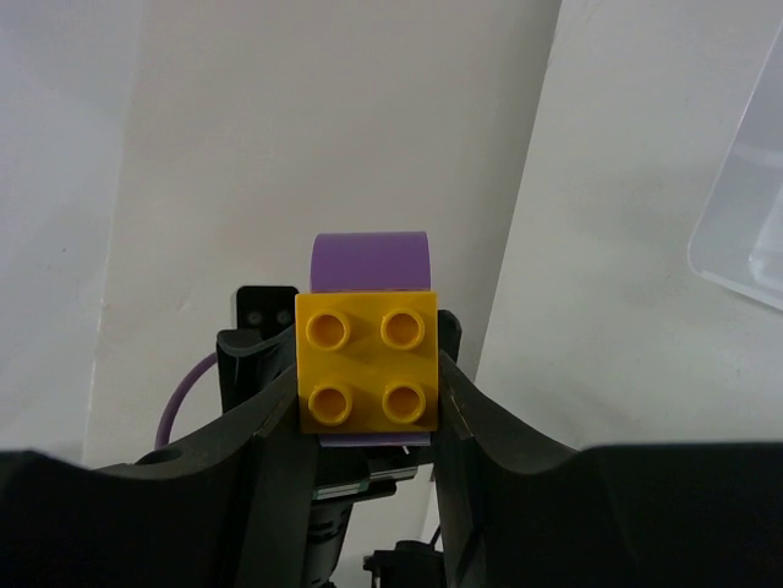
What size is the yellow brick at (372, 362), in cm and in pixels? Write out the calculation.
Physical size ≈ 3.2 cm
Opposite edges: (297, 362), (437, 362)
Apparent size = 437 - 297 = 140 px
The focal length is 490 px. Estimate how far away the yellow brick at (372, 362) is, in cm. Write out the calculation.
Distance from the camera = focal length * physical size / apparent size = 490 * 3.2 / 140 = 11.2 cm
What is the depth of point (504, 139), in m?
0.730
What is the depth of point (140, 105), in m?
0.642
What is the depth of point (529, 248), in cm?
60.5
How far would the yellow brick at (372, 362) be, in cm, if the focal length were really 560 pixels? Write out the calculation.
Distance from the camera = focal length * physical size / apparent size = 560 * 3.2 / 140 = 12.8 cm
